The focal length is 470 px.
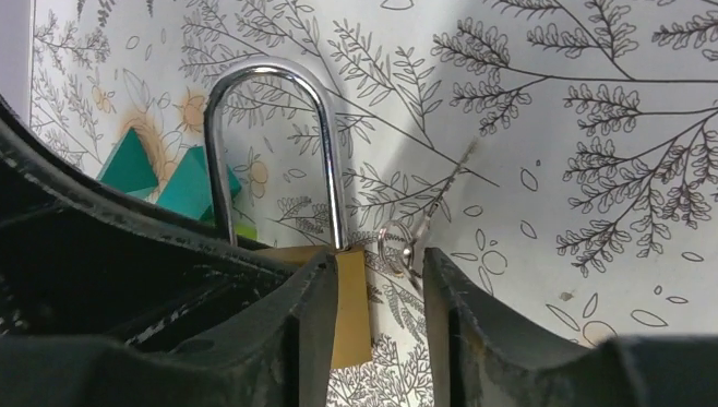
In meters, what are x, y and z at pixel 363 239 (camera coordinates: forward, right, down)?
(0.179, 0.002, 0.014)

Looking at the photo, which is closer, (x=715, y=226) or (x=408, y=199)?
(x=715, y=226)

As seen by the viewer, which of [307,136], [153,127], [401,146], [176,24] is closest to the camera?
[401,146]

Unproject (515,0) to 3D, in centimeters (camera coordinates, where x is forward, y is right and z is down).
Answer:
(12.8, 4.3, -5.6)

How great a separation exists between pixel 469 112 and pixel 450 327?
70 millimetres

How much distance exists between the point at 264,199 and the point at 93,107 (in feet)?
0.45

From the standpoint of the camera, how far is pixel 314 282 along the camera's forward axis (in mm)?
114

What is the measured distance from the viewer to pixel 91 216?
11.9 centimetres

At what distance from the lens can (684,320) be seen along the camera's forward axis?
12.1cm

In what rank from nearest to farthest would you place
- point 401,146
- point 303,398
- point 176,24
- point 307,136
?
point 303,398, point 401,146, point 307,136, point 176,24

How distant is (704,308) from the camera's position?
118mm

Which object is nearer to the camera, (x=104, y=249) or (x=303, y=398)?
(x=303, y=398)

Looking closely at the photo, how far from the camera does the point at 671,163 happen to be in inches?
4.51

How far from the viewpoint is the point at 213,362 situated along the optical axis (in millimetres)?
64

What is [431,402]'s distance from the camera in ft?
0.58

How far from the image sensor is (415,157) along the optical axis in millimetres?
158

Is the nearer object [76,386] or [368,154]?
[76,386]

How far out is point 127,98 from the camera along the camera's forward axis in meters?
0.25

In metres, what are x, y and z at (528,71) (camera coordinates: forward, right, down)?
(0.130, 0.048, -0.037)

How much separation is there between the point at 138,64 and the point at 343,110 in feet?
0.42

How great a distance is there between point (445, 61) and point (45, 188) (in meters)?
0.11

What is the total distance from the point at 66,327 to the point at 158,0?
0.16m
